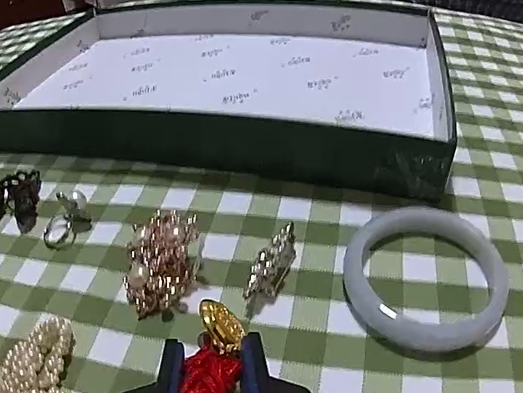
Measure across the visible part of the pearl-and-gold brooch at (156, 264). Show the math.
Real span: about 3.0 cm
Edges: (128, 261), (199, 269)
Span in the image = sqrt((199 - 128)^2 + (269 - 261)^2) = 71 px
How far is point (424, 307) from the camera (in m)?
0.15
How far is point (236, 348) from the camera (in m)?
0.12
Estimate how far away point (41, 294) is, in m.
0.19
